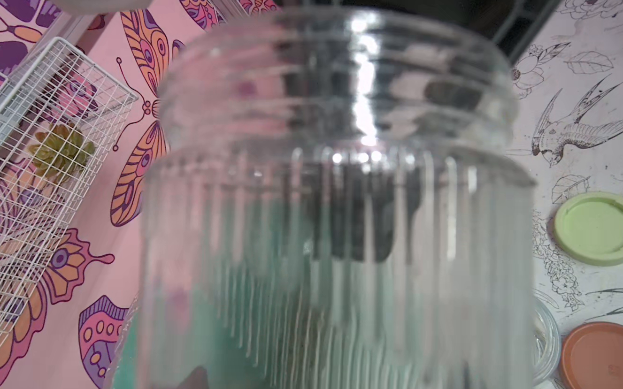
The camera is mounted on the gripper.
The point at (538,267) has a depth from the camera of 0.355 metres.
The distance from the camera to the point at (43,27) comes out to 0.472 metres.
The estimated depth of the point at (42,219) from the camera is 0.445 metres.
In this image, the depth of the point at (614,244) is roughly 0.319 metres.
A string stretched from the point at (42,219) to the point at (564,175) would measure 0.685 metres.
The point at (60,80) is more remote from the camera than the point at (564,175) by 0.092 metres.
